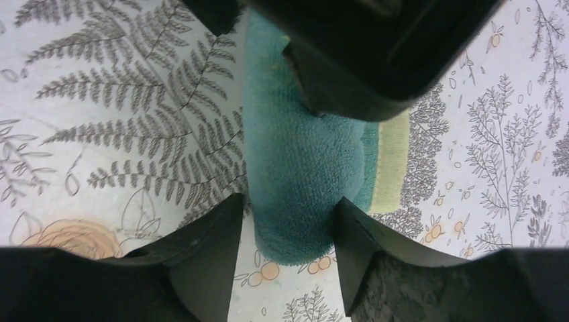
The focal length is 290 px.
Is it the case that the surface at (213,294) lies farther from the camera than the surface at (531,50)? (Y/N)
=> N
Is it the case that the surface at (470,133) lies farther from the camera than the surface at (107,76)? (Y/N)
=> Y
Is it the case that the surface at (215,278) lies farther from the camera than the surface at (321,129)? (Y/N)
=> N
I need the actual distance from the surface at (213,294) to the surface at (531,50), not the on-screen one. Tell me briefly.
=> A string stretched from the surface at (213,294) to the surface at (531,50) would measure 26.4 centimetres.
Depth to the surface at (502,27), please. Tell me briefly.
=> In this image, the depth of the surface at (502,27) is roughly 19.3 centimetres.
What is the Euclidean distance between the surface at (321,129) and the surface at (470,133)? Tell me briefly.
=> The surface at (470,133) lies at a distance from the surface at (321,129) of about 15.0 centimetres.
